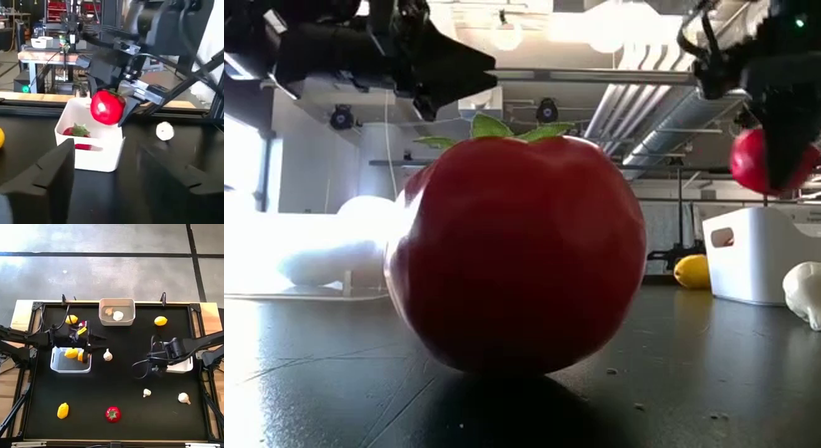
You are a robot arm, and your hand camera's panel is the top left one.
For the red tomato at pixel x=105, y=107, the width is 5.9cm.
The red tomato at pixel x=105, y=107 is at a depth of 34.8cm.
